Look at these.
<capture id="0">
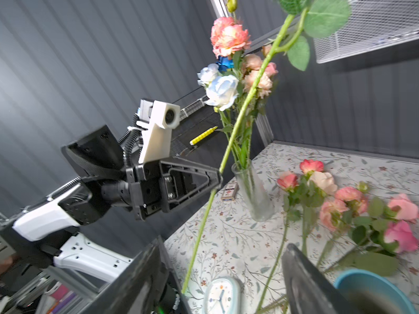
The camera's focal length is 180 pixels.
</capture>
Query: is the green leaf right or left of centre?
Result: right
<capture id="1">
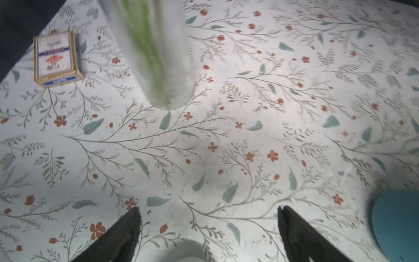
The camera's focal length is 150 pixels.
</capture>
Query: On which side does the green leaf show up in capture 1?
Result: left
